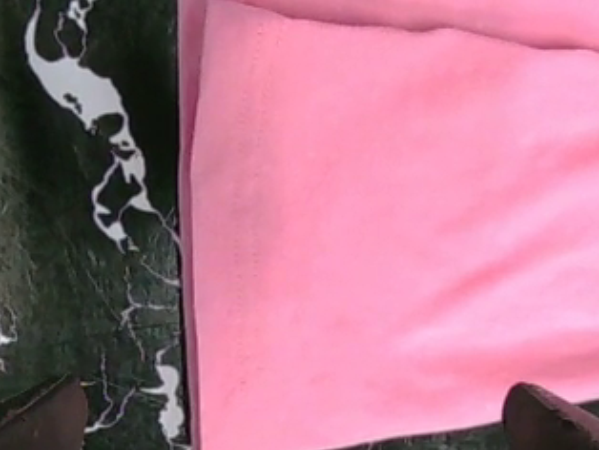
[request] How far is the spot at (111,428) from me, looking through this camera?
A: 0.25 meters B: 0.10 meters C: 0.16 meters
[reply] A
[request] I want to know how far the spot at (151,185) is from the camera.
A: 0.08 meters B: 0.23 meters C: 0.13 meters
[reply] B
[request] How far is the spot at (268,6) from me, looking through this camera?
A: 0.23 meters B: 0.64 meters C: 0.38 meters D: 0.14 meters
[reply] A
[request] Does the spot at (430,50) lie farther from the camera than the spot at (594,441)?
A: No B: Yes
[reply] B
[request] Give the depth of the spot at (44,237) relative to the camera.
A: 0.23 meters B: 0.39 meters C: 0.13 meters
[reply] A
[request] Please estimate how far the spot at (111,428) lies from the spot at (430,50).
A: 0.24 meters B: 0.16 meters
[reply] B
